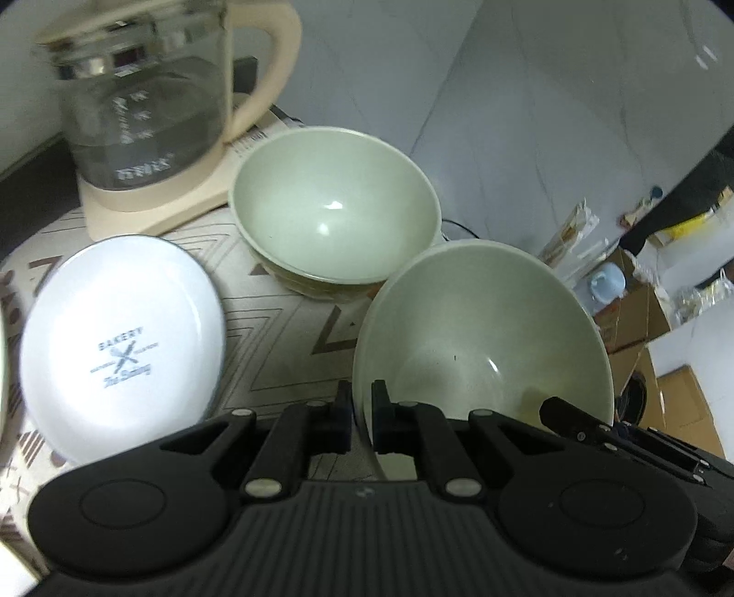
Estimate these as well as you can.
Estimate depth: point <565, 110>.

It's roughly 55.1 centimetres from the lens.

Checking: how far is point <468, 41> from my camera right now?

Around 57.0 centimetres.

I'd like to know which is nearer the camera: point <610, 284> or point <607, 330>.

Should be point <610, 284>.

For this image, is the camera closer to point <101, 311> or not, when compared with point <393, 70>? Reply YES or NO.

YES

